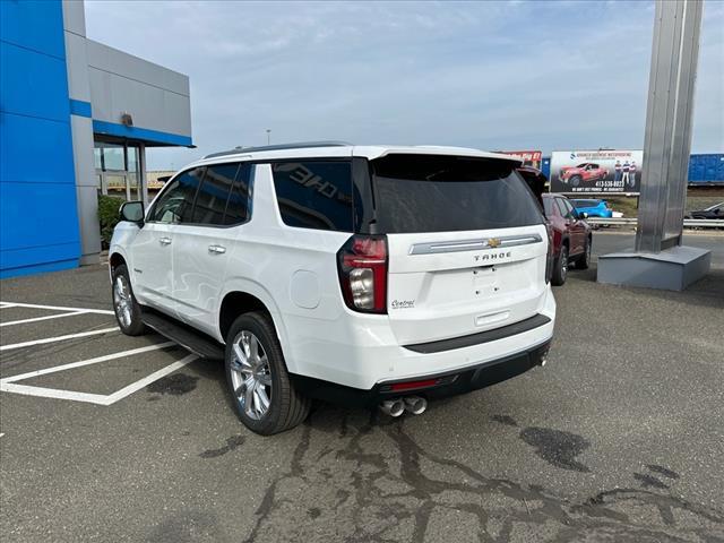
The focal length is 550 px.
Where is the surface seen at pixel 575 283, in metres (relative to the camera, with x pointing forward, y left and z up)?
(10.02, -3.91, -0.22)

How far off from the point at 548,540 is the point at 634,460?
3.62ft

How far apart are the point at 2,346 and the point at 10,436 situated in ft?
8.64

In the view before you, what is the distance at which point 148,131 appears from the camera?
17531mm

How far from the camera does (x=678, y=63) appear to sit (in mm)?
9094

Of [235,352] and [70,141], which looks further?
[70,141]

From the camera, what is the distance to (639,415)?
4.04 metres

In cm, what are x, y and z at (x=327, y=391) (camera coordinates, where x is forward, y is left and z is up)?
(309, 20, -68)

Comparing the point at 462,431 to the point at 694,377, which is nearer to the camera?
the point at 462,431

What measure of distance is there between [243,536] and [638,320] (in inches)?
239

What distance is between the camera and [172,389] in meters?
4.58

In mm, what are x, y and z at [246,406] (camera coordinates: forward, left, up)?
(3773, 801, -934)

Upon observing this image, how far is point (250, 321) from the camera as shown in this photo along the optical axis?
354 centimetres

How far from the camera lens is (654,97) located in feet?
30.5

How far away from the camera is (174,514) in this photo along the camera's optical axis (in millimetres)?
2848

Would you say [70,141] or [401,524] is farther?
[70,141]

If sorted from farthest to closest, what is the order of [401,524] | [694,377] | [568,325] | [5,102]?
[5,102] → [568,325] → [694,377] → [401,524]

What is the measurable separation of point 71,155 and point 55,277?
308cm

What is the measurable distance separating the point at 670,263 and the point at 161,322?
8.13m

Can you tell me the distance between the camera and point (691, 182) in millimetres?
46531

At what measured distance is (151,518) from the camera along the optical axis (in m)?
2.81

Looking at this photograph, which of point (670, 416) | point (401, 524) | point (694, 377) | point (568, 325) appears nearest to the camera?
point (401, 524)

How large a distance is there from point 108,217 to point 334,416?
11.9 metres
